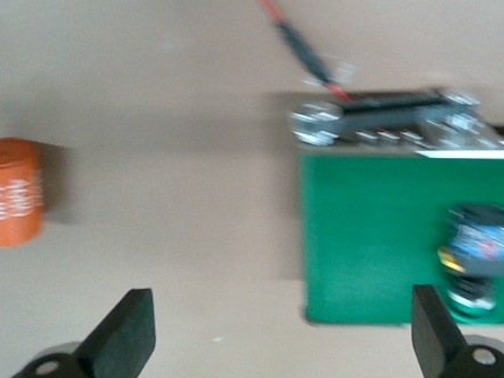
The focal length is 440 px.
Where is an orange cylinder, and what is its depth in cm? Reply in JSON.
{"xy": [5, 193], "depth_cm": 33.6}
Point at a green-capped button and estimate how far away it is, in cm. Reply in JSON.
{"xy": [477, 257], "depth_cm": 30.1}
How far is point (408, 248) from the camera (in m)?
0.311
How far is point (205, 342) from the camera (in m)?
0.454
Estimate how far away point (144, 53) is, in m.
0.328
